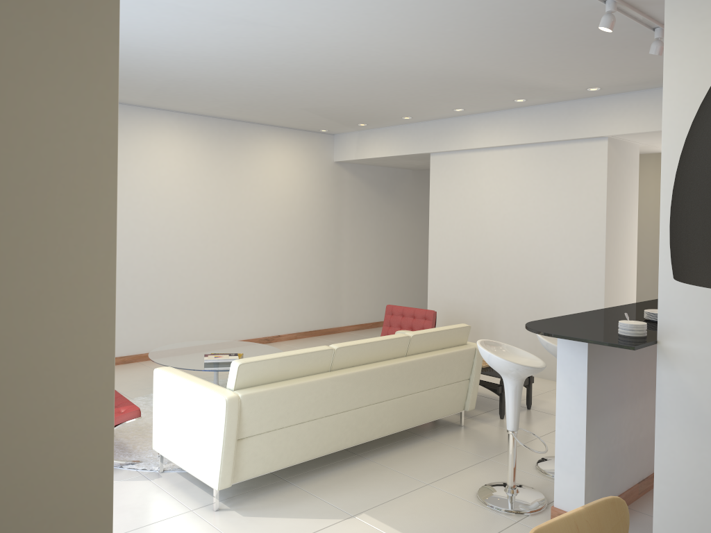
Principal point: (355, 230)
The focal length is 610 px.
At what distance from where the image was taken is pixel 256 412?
3.79 metres

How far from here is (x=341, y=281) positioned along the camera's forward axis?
9.97m

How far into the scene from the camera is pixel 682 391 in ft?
9.95

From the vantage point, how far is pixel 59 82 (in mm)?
1521

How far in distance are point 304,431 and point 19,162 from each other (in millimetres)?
3077

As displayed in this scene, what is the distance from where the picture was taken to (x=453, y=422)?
5543 millimetres

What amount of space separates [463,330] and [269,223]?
4436 mm

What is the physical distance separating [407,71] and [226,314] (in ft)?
14.7

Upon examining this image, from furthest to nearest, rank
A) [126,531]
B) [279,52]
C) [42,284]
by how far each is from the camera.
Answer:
[279,52]
[126,531]
[42,284]

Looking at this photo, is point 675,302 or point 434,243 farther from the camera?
point 434,243

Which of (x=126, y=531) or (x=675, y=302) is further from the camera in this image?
(x=126, y=531)

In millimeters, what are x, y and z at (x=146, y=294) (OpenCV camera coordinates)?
(-2634, 811, 7735)

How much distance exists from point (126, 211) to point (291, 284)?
2.75 meters

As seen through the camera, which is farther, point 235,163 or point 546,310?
point 235,163

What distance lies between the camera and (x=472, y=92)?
655 centimetres

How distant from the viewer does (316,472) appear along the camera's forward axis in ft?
14.4

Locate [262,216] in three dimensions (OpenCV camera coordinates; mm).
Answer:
(-1353, -193, 8904)

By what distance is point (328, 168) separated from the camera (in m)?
9.75

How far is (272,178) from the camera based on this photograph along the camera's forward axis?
9.01m

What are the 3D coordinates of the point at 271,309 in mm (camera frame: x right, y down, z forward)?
(-1232, 1174, 9052)

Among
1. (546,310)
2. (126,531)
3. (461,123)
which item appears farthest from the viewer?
(461,123)

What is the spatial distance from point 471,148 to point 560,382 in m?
4.63

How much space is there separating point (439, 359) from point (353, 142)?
17.0 ft
